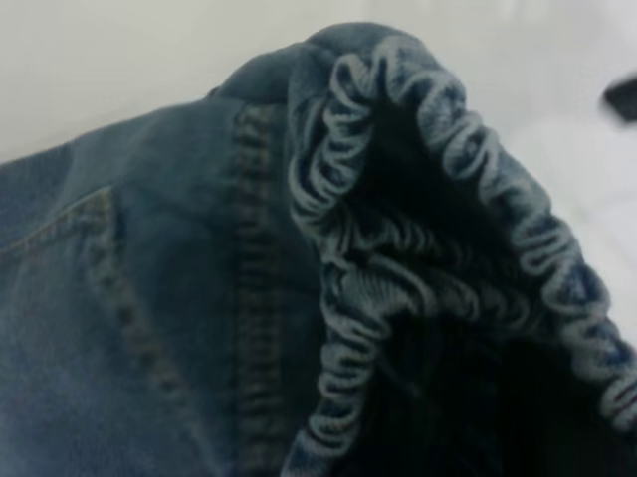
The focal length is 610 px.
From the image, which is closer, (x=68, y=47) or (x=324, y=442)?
(x=324, y=442)

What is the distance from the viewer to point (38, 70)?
29.8cm

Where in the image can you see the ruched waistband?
(398,199)

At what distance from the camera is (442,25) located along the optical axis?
1.207 ft

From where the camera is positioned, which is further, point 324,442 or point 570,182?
point 570,182

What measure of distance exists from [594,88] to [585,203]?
0.255ft

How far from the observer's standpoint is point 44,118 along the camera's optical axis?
29.3cm

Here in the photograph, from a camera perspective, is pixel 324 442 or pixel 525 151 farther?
pixel 525 151

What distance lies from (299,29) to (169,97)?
8.5 cm

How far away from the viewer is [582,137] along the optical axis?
0.376 m

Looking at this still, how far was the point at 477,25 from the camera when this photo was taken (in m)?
0.374

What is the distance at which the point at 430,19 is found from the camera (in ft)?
1.204

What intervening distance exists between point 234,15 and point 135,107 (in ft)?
0.256

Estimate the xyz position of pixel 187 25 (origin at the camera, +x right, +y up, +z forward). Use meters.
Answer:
(-0.073, 0.117, 0.325)

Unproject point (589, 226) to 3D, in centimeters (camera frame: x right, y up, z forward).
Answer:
(15.6, 1.2, 36.3)

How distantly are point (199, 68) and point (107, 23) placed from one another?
50 mm

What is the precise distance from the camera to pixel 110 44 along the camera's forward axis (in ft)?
1.020

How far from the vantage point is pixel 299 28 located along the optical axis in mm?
344
